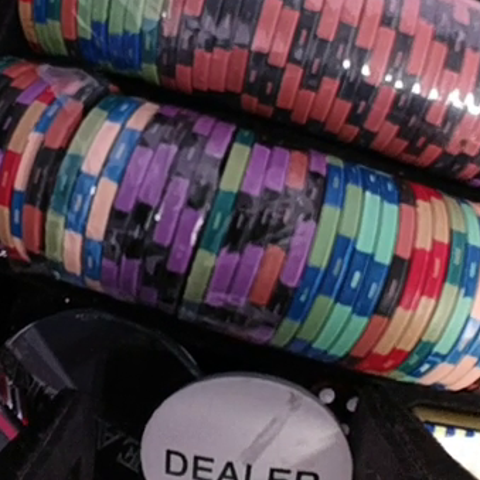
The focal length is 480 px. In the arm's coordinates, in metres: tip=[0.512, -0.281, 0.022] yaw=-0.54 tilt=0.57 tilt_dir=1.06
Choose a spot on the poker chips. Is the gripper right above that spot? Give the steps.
Poker chips: at (312, 193)
Where the gripper would land: (224, 414)
Gap right in the image ≈ 0.015 m
Gap up in the image ≈ 0.046 m
Image right, in the arm's axes = (cos(yaw), sin(yaw)) = (cos(-0.54), sin(-0.54)) = (0.858, -0.514)
Image up, in the arm's axes = (-sin(yaw), cos(yaw)) = (0.514, 0.858)
Move = gap right × image right + gap up × image up = 0.015 × (0.858, -0.514) + 0.046 × (0.514, 0.858) = (0.037, 0.032) m
New position = tip + move = (0.512, -0.281) + (0.037, 0.032) = (0.549, -0.249) m
Length of the move = √(0.037² + 0.032²) = 0.049 m
Lined up (within 0.02 m)? 0.049 ≥ 0.02, so no
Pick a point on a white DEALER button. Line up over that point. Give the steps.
White DEALER button: at (244, 460)
Where the gripper would land: (224, 414)
Gap right in the image ≈ 0.004 m
Gap up in the image ≈ -0.009 m
Image right, in the arm's axes = (cos(yaw), sin(yaw)) = (cos(-0.54), sin(-0.54)) = (0.858, -0.514)
Image up, in the arm's axes = (-sin(yaw), cos(yaw)) = (0.514, 0.858)
Move = gap right × image right + gap up × image up = 0.004 × (0.858, -0.514) + (-0.009) × (0.514, 0.858) = (-0.001, -0.010) m
New position = tip + move = (0.512, -0.281) + (-0.001, -0.010) = (0.511, -0.291) m
Length of the move = √((-0.001)² + (-0.010)²) = 0.010 m
Lined up already (within 0.02 m)? 0.010 < 0.02, so yes
